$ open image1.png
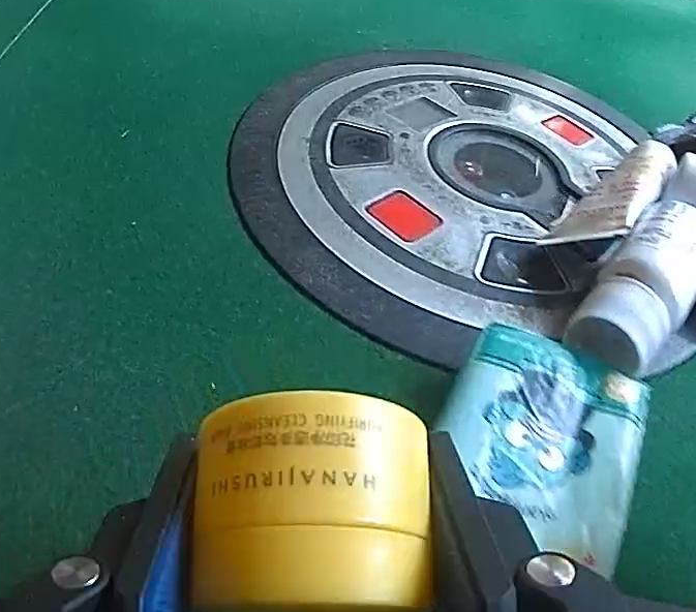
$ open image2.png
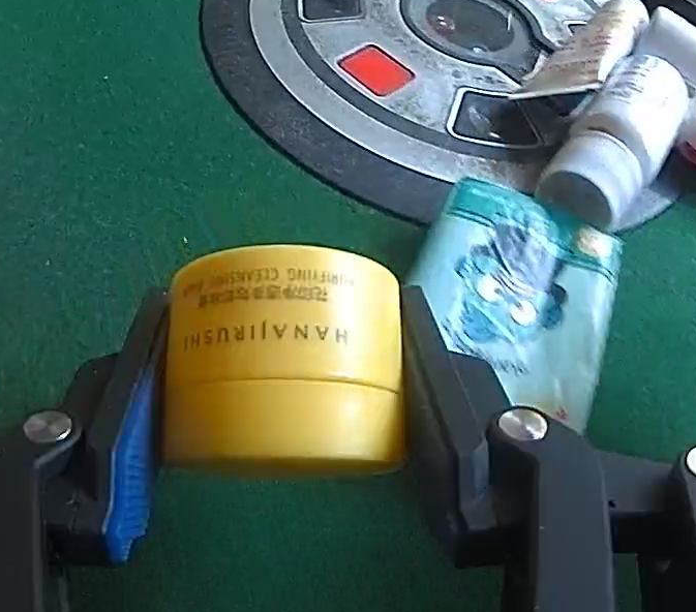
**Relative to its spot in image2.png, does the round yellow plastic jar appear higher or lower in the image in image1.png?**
lower

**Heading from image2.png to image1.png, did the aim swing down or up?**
up

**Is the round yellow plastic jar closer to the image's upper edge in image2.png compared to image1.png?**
yes

